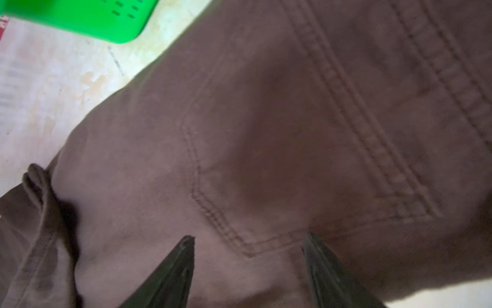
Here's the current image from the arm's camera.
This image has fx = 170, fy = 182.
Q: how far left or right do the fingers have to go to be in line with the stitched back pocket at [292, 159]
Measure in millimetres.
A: Something like 28 millimetres right.
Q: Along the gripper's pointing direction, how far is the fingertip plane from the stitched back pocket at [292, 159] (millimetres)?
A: Close to 32 millimetres.
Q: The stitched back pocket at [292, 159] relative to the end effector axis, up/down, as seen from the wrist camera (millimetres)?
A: Should be 35 millimetres up.
